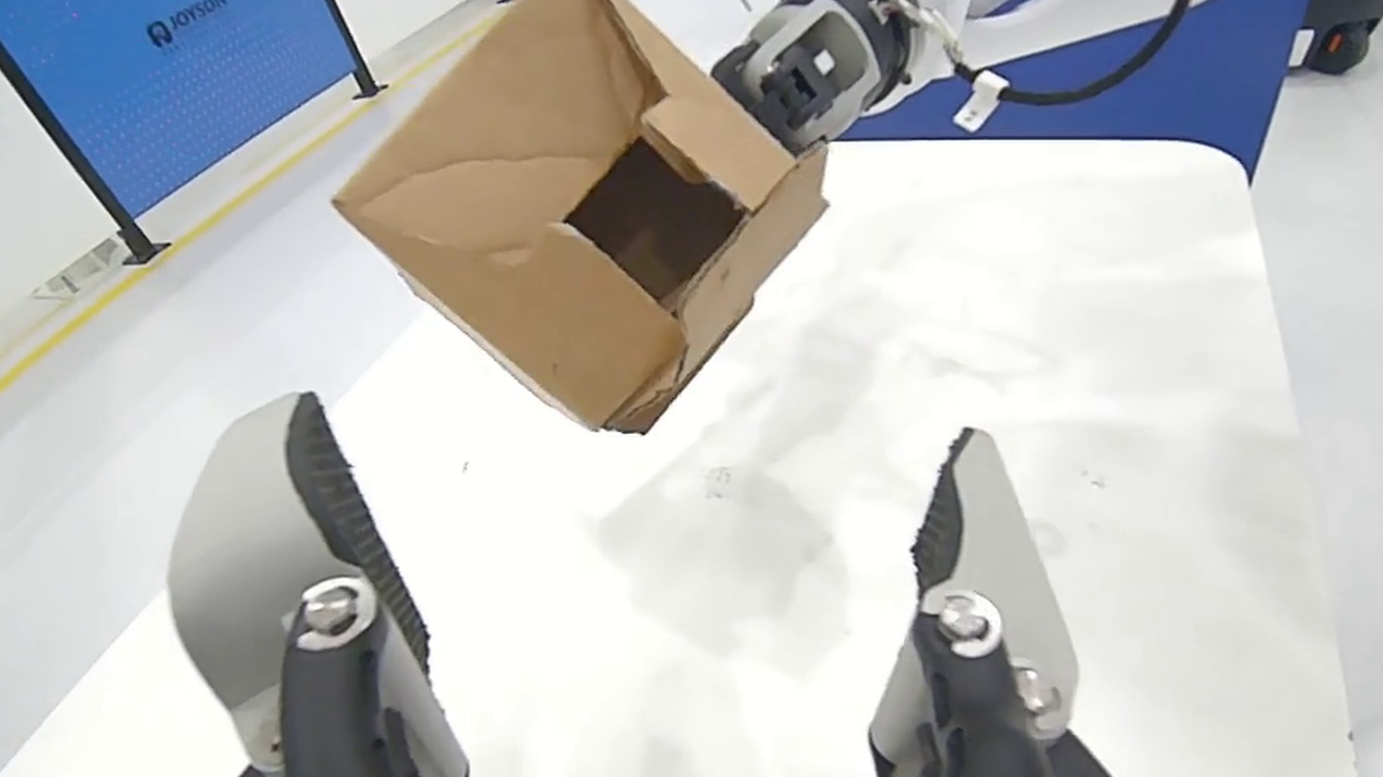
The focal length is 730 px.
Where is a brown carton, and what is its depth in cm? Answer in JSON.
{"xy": [573, 198], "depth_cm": 16.4}
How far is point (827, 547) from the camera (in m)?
0.36
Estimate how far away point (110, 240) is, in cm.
274.2
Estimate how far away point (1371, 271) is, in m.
1.36
